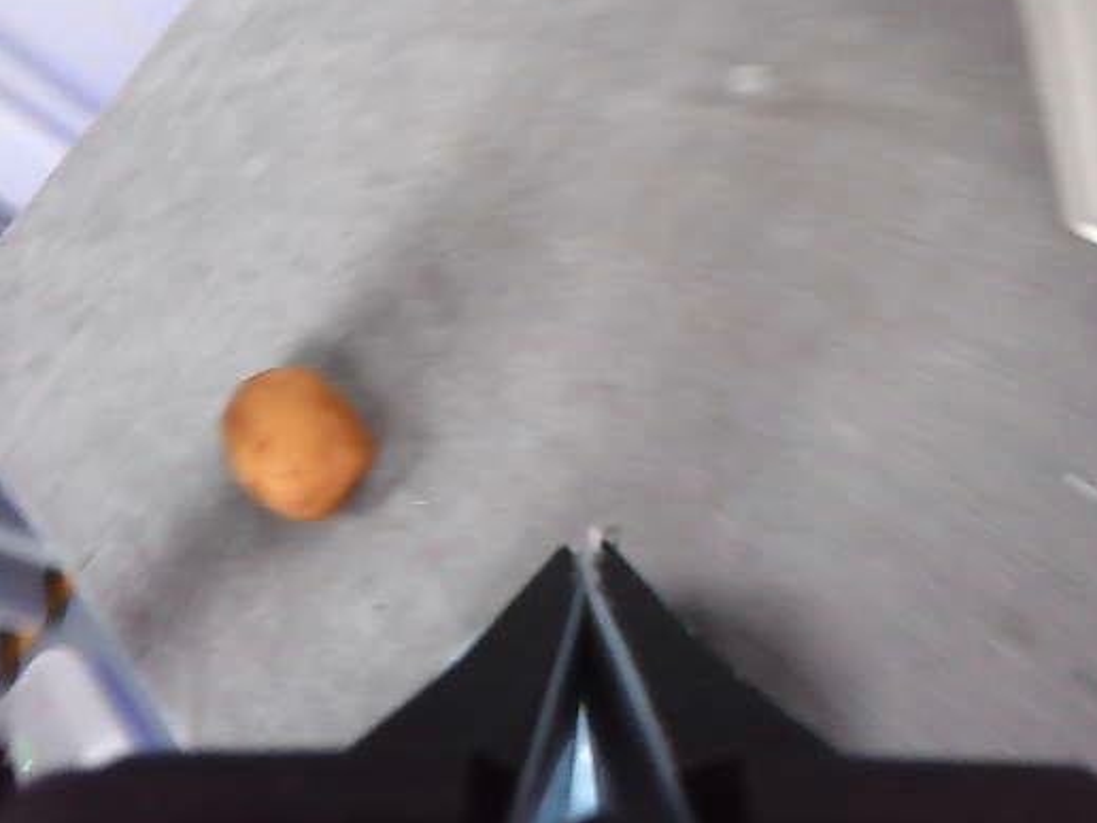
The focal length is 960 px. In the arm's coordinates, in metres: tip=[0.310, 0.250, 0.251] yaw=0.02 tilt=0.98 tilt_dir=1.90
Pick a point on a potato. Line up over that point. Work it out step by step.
Potato: at (300, 447)
Going straight down, the gripper lands at: (878, 801)
Error right in the image: about -0.227 m
Error up in the image: about 0.154 m
Image right, in the arm's axes = (cos(yaw), sin(yaw)) = (cos(0.02), sin(0.02)) = (1.000, 0.020)
Image up, in the arm's axes = (-sin(yaw), cos(yaw)) = (-0.020, 1.000)
Move = error right * image right + error up * image up = -0.227 * (1.000, 0.020) + 0.154 * (-0.020, 1.000) = (-0.230, 0.149) m
Goal = tip + move = (0.310, 0.250) + (-0.230, 0.149) = (0.080, 0.399) m
Distance to move = sqrt((-0.230)^2 + 0.149^2) = 0.274 m
Lined up already (within 0.02 m)? 0.274 >= 0.02, so no
